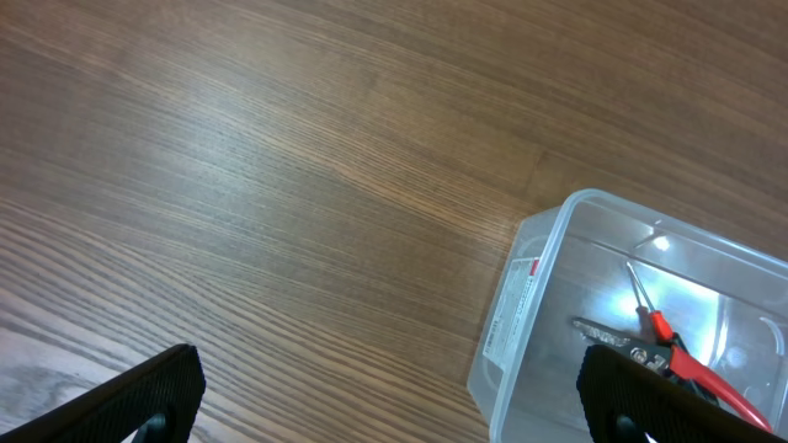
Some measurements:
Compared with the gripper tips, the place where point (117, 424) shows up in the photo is lower.
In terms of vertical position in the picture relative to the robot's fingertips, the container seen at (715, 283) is further up.
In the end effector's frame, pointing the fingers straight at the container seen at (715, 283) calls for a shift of 30.0 cm right and 14.2 cm down.
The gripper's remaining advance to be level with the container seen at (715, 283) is 23.7 cm.
